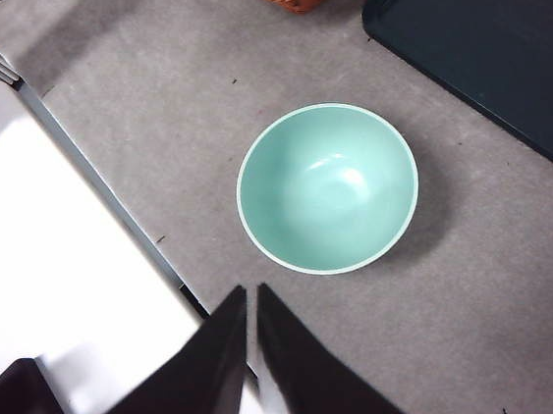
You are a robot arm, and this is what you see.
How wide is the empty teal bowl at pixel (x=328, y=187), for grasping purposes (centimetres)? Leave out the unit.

11.8

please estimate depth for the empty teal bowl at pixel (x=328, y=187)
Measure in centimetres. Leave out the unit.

34.7

